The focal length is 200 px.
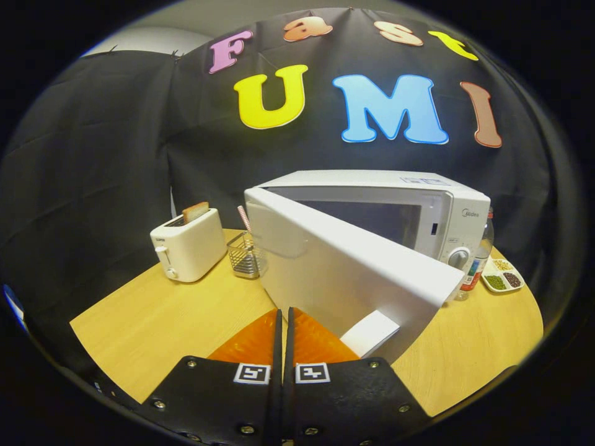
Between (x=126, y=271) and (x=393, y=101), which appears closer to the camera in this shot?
(x=393, y=101)

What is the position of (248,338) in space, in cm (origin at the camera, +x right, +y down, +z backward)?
(-2.7, 7.5, -9.5)

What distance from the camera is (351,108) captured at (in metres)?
0.549

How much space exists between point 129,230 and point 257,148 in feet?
2.310

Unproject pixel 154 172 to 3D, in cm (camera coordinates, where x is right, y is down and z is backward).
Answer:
(-68.7, -29.2, -78.1)

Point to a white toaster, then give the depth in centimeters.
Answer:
(188,246), 45.0 centimeters

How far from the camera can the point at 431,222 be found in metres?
0.271

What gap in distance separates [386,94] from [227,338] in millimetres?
850

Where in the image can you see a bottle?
(478, 260)

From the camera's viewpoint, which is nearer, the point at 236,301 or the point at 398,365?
the point at 398,365

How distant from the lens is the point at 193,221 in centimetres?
48.2

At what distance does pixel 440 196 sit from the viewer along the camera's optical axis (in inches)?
9.86

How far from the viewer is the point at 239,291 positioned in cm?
43.3

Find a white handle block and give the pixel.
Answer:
(370, 332)

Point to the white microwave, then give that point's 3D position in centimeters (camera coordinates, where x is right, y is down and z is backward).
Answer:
[444, 214], at (22.0, -1.8, -24.6)

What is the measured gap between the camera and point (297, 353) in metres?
0.083

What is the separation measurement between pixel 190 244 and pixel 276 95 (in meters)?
0.658

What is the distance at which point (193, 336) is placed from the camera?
293 millimetres

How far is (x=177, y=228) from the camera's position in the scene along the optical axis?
433 millimetres

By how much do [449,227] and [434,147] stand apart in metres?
0.433

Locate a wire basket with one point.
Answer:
(245, 255)

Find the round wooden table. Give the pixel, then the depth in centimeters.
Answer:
[159,322], 31.7 centimeters

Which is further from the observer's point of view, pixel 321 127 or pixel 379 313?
pixel 321 127
